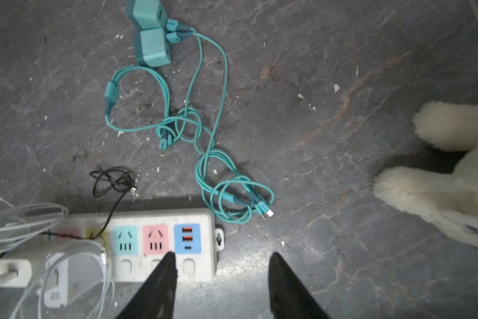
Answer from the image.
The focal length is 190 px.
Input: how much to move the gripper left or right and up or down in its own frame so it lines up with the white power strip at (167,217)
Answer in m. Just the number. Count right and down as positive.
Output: [-0.069, 0.090]
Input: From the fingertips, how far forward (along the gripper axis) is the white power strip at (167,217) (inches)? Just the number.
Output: 4.7
